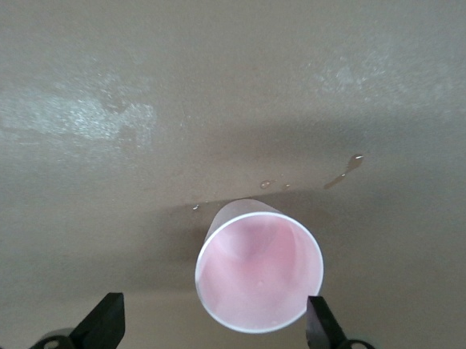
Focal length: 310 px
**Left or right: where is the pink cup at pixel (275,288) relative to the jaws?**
Right.

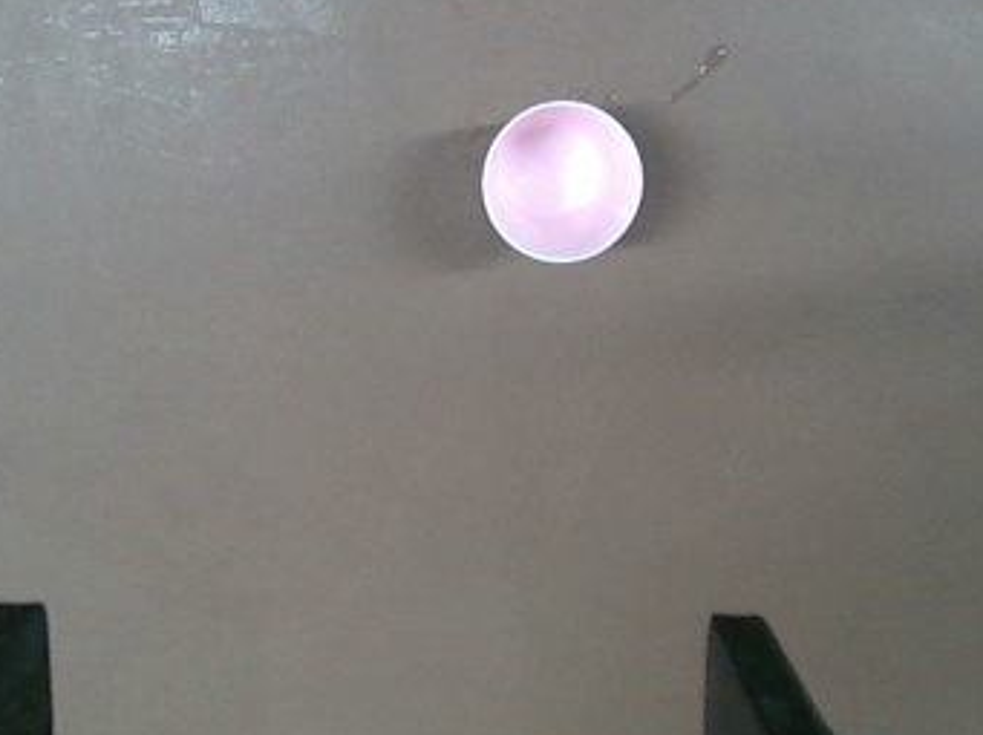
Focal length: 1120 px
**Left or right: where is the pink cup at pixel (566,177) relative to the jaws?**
Right.

